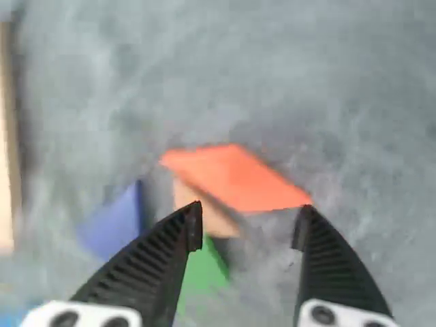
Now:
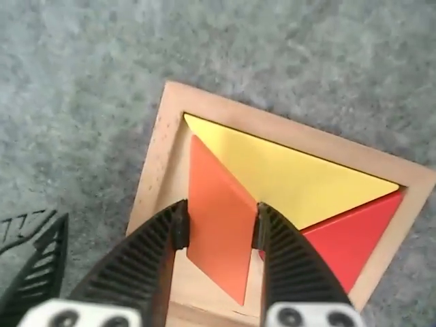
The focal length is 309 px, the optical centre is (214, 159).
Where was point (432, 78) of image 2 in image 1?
out of view
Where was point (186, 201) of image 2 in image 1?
on the gripper
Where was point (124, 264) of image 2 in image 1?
on the gripper
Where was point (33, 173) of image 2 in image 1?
out of view
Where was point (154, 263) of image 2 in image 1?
on the gripper
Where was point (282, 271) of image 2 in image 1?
on the gripper
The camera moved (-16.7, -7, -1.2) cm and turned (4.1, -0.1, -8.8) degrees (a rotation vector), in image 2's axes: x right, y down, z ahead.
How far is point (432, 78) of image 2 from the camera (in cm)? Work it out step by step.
Match in image 1: out of view, so can't triangulate
Estimated depth ≈ 12.8 cm
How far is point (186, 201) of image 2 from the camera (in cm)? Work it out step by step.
Match in image 1: it moves with the camera, so can't triangulate
Estimated depth ≈ 12.8 cm
